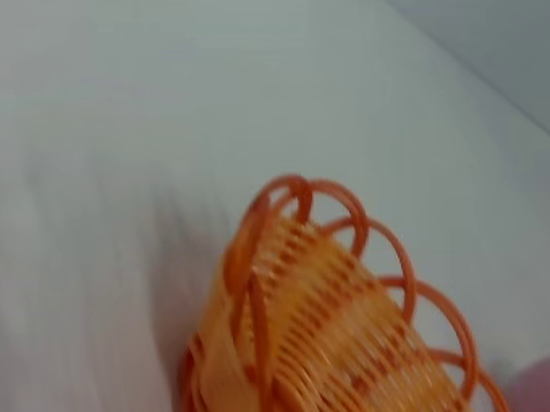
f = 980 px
**Question:** Is point [7, 86] at a shallower depth than point [191, 20]?
A: No B: Yes
**Answer:** B

**Question:** Point [117, 348] and point [544, 306]: which one is nearer to the camera?
A: point [544, 306] B: point [117, 348]
**Answer:** B

**Question:** What's nearer the camera in this picture, point [20, 222] or point [109, 184]?
A: point [109, 184] B: point [20, 222]
**Answer:** B

**Question:** Check whether the distance from the camera to point [175, 233] is below 590 mm.
A: Yes B: No
**Answer:** A

